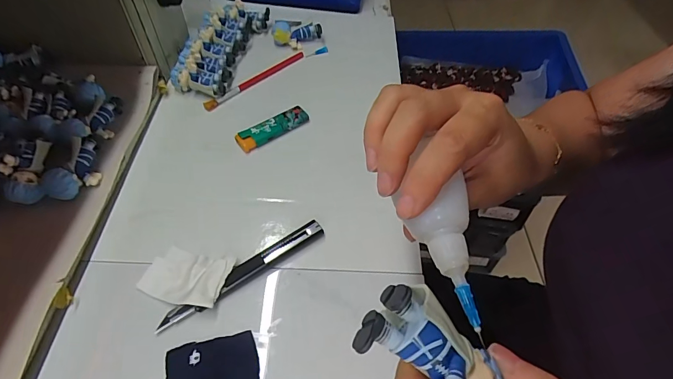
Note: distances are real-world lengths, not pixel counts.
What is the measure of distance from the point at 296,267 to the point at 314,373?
0.270 feet

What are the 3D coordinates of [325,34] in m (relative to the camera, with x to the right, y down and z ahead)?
(-0.015, -0.209, 0.535)

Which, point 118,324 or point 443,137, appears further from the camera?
point 118,324

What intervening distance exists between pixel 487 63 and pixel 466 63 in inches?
2.31

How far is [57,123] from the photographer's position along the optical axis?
0.366 meters

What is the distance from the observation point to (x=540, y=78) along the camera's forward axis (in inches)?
43.75

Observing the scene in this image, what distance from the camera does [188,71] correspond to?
429 mm

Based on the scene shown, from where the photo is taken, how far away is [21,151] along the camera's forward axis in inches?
13.05

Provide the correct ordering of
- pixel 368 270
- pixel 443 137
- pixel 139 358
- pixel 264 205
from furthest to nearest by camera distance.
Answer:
pixel 264 205 → pixel 368 270 → pixel 139 358 → pixel 443 137

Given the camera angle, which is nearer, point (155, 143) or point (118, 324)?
point (118, 324)

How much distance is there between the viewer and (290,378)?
27.5 cm

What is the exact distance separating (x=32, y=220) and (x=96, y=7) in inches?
8.39

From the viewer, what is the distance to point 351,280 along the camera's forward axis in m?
0.321

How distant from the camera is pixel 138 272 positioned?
1.041 feet

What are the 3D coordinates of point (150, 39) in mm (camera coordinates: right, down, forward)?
(-196, -158, 418)

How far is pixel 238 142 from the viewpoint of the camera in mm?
401

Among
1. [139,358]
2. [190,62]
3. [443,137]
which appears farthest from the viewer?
[190,62]

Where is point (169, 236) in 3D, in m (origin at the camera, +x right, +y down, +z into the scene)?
(-0.142, 0.040, 0.335)

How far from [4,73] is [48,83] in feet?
0.158

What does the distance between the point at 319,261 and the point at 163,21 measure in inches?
12.84

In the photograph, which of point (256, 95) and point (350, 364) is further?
point (256, 95)

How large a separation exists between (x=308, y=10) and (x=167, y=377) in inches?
19.69

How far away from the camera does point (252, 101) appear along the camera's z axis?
1.519ft
